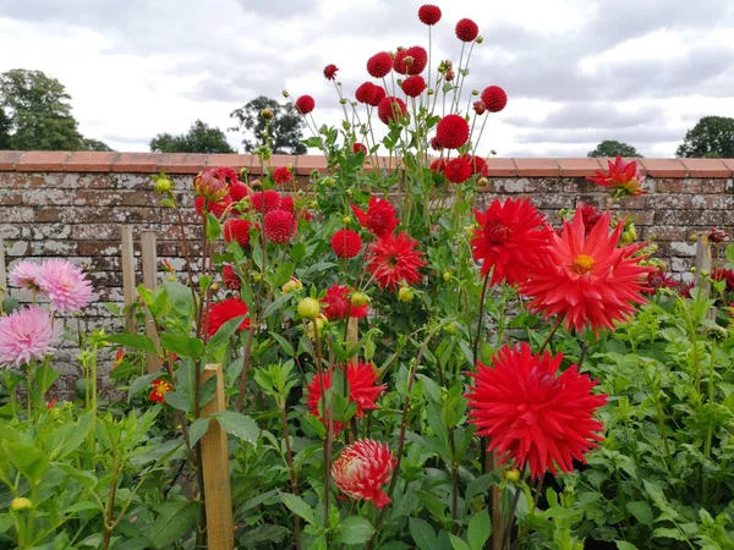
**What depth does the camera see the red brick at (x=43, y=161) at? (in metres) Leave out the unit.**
4.86

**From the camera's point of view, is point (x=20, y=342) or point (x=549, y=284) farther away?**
point (x=20, y=342)

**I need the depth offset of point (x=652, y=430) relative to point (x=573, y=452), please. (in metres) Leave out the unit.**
0.60

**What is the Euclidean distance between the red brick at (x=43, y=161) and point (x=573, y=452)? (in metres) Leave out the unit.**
3.90

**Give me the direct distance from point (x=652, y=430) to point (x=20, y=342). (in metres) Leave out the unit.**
1.58

